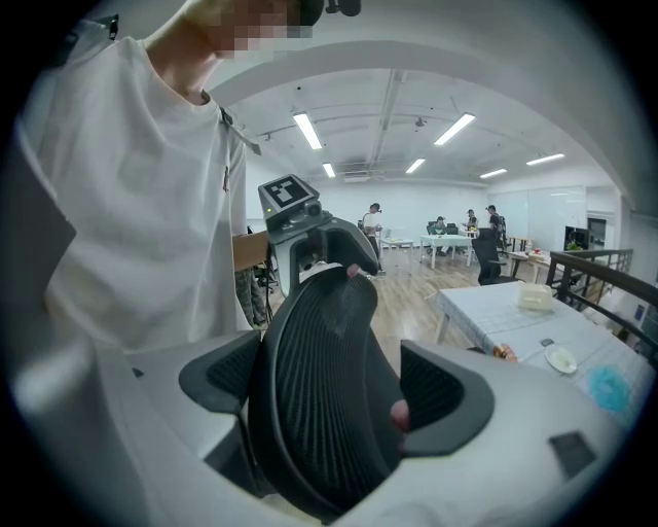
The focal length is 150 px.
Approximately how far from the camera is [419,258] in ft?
13.63

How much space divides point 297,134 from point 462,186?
6.28 m

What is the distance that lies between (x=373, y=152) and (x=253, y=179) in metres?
3.63

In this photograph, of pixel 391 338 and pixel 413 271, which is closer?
pixel 391 338

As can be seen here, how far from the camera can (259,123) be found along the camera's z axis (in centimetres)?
227.0

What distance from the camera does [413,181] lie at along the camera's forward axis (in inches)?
201.19

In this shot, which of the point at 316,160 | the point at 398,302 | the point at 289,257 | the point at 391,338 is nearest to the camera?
the point at 289,257

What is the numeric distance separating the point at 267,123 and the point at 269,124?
5.2 centimetres

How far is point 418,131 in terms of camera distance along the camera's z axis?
3.03 m

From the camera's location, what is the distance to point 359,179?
5316mm

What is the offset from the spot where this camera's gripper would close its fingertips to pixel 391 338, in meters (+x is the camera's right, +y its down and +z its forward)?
(0.659, 0.776, 1.388)

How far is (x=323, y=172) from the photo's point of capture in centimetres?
539.1

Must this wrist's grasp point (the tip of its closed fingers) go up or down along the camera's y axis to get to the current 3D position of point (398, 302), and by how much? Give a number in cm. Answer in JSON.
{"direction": "down", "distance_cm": 57.6}

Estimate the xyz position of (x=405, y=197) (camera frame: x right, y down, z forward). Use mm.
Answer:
(2834, -2372, 5269)

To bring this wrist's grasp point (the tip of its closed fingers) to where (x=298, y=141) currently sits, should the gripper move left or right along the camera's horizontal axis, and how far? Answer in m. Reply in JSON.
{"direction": "left", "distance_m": 0.778}

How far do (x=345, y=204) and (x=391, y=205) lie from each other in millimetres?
1704

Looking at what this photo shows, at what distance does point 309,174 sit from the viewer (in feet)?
17.94

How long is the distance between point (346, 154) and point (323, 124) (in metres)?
1.82

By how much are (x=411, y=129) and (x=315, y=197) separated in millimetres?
4769

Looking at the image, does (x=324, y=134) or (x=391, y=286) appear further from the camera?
(x=324, y=134)

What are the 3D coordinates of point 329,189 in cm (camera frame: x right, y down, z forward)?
(-1.9, -272.1, 570.2)

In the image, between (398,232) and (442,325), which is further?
(398,232)

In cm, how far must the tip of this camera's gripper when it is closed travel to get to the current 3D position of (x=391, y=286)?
292.3

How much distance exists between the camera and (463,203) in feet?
15.95

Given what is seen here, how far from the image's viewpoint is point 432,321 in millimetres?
1610

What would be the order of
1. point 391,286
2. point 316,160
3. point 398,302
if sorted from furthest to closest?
point 316,160 > point 391,286 > point 398,302

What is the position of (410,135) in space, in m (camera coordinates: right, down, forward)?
(2.201, -3.410, 3.282)
